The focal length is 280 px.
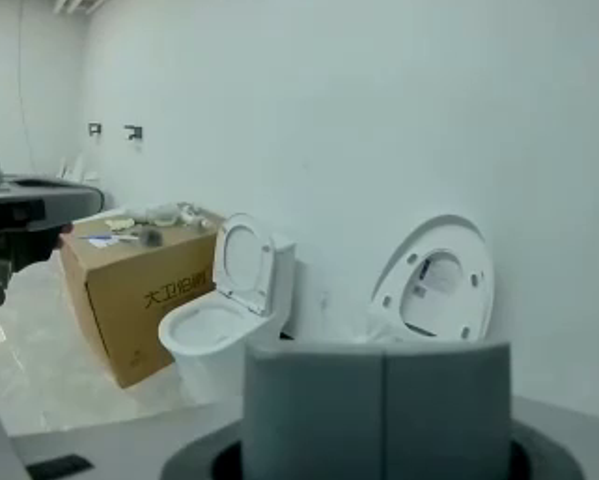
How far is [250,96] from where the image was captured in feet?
4.417

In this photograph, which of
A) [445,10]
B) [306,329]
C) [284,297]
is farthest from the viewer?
[306,329]

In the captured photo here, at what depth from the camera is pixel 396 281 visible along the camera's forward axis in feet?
2.973

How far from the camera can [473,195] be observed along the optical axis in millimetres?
813

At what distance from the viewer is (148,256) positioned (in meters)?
1.202

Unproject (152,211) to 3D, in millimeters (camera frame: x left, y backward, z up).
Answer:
(781, -1477, 145)

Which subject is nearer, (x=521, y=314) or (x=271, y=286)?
(x=521, y=314)

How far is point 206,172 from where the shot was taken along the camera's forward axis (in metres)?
1.671

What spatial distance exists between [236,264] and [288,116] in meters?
0.699

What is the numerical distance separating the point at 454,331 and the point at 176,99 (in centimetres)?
203.2

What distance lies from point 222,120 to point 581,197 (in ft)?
5.426

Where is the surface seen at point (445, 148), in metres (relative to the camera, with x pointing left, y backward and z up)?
(-0.480, -0.840, 0.318)

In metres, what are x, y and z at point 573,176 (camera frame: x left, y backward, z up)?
(-0.820, -0.590, 0.205)

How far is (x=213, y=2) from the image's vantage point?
1.409 meters

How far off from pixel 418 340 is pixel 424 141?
69.4 cm

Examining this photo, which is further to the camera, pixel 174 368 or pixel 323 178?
pixel 174 368

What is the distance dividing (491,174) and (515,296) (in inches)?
17.35

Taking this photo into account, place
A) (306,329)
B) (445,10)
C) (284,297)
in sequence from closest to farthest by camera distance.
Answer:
(445,10) < (284,297) < (306,329)

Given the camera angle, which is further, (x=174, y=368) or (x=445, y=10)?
(x=174, y=368)

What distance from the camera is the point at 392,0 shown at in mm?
823

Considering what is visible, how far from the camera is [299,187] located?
127.3 cm

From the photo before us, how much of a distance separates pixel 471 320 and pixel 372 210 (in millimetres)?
552

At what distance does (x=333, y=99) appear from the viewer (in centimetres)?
107.1
